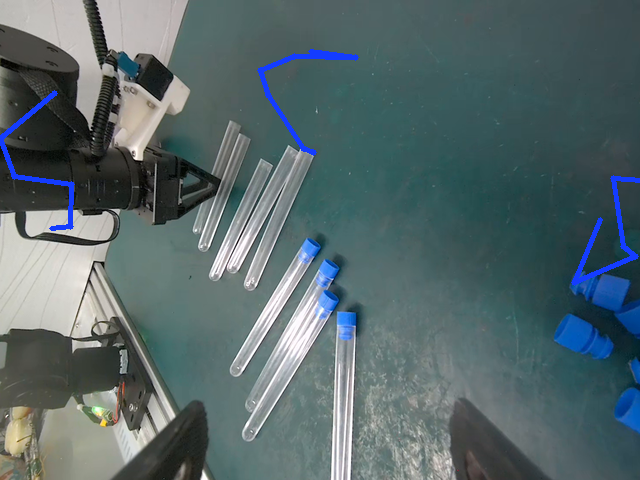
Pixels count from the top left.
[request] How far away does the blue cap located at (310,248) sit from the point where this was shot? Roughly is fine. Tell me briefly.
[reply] The blue cap located at (310,248) has a depth from the camera of 0.27 m.
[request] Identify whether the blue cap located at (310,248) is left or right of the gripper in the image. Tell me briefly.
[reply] Horizontally, the blue cap located at (310,248) is offset from the gripper to the left.
